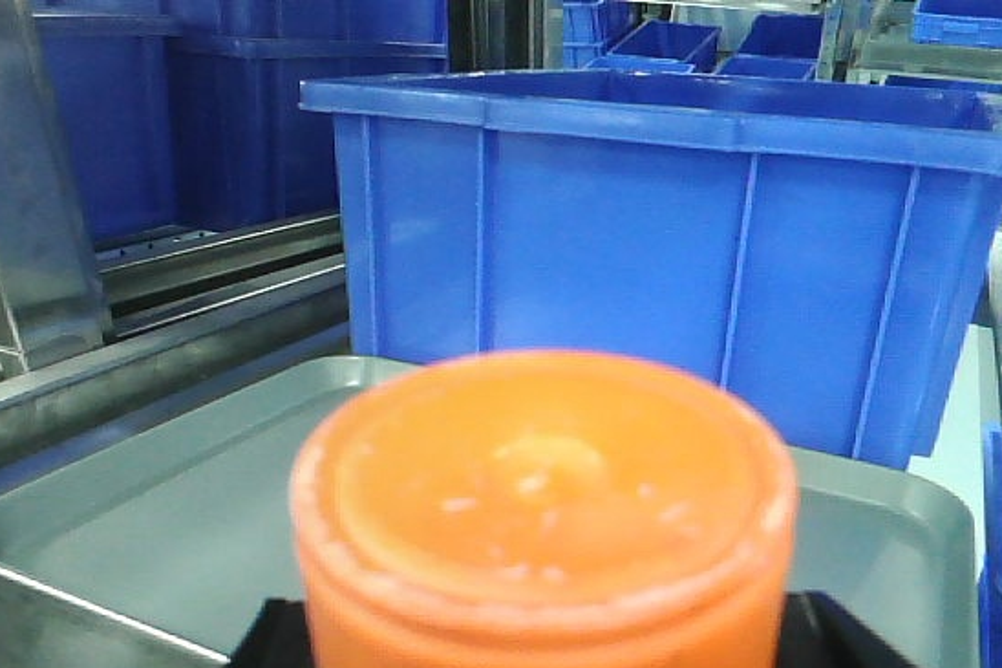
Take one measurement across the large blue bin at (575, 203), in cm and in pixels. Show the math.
Real span ≈ 33.3 cm
Edges: (335, 152), (980, 291)
Span in the image = sqrt((980 - 335)^2 + (291 - 152)^2) = 660 px
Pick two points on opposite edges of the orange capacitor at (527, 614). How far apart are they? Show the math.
Real span ≈ 4.2 cm
Edges: (308, 614), (781, 614)
Span in the image = 781 - 308 = 473 px
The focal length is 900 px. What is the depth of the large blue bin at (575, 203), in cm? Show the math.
Depth = focal length * real span / span in the image = 900 * 33.3 / 660 = 45.4 cm
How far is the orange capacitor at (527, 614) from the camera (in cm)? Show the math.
Depth = focal length * real span / span in the image = 900 * 4.2 / 473 = 8.0 cm
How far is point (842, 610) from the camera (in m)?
0.104
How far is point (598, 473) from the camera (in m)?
0.084
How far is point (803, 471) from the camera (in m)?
0.435
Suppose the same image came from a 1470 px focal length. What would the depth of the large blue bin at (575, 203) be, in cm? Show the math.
Depth = focal length * real span / span in the image = 1470 * 33.3 / 660 = 74.2 cm
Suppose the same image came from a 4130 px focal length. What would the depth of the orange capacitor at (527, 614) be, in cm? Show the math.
Depth = focal length * real span / span in the image = 4130 * 4.2 / 473 = 36.7 cm
